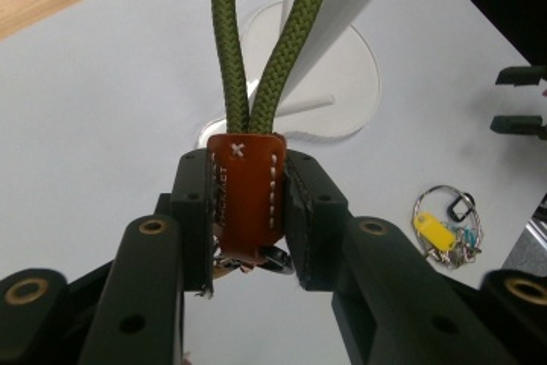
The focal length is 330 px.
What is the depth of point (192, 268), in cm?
8.1
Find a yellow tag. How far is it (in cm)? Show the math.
Position in the image: (432, 228)
Edge pixels: (417, 216), (452, 248)
Size in the image = sqrt((452 - 417)^2 + (248 - 216)^2) = 47 px
Real size: about 4.7 cm
Distance from the camera = focal length * real size / size in the image = 330 * 4.7 / 47 = 33.0 cm
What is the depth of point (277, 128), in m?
0.322
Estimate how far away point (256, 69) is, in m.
0.342
